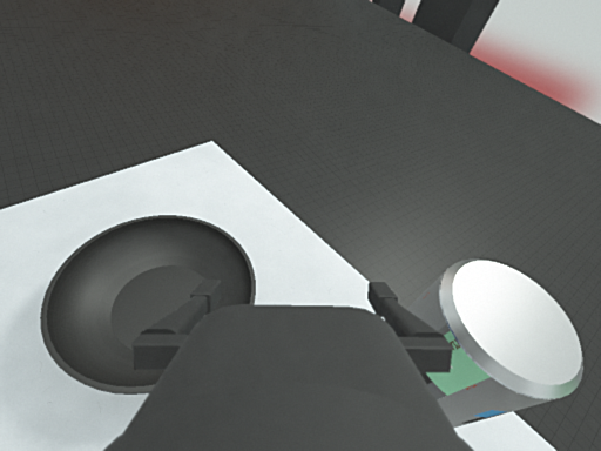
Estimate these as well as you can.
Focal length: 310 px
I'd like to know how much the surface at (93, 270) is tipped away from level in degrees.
45°.
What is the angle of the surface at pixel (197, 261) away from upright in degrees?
62°.
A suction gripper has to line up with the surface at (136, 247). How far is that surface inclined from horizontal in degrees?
40°.
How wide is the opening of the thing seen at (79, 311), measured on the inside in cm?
12 cm.
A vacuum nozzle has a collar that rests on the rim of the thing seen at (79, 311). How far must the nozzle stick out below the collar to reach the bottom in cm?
3 cm.
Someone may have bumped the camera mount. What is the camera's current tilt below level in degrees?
47°.
